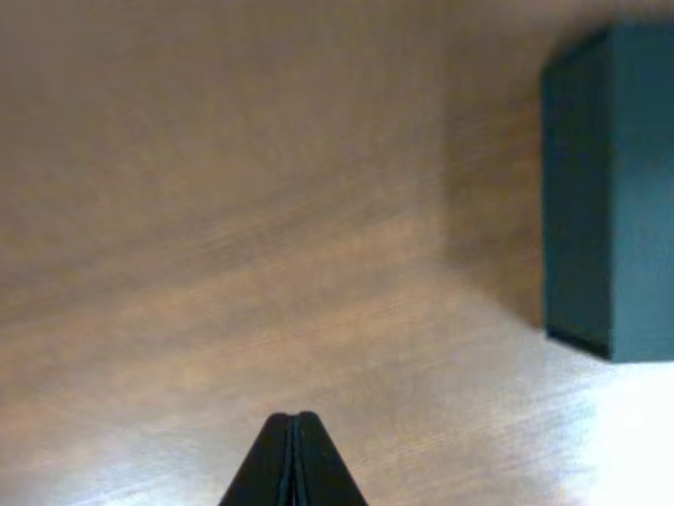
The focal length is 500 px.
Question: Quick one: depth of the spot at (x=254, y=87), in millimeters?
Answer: approx. 341 mm

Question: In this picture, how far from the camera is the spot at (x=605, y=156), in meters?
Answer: approx. 0.275 m

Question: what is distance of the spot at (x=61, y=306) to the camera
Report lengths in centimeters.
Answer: approx. 34.0 cm

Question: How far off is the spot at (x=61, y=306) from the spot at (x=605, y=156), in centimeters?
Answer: approx. 35.8 cm

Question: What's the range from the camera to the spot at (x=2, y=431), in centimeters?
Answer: approx. 34.2 cm

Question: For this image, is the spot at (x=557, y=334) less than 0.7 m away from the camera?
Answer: yep

